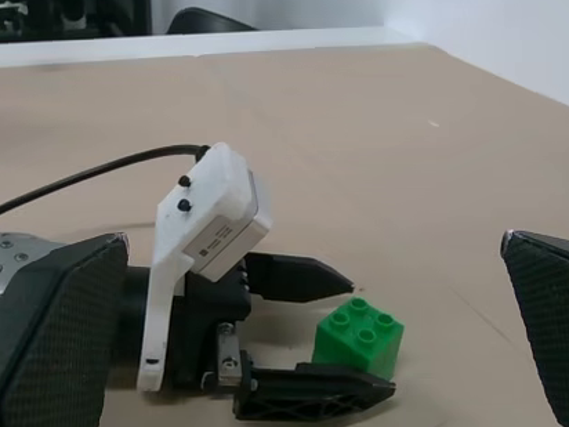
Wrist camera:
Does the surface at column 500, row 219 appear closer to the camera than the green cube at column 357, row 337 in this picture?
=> no
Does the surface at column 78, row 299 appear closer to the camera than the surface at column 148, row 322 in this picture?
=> yes
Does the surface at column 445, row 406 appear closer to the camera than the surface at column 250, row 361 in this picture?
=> no
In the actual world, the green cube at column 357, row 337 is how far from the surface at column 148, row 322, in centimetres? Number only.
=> 9.2
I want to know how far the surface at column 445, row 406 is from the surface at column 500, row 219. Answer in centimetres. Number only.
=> 20.0
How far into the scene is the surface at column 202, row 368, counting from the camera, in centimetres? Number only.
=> 24.6
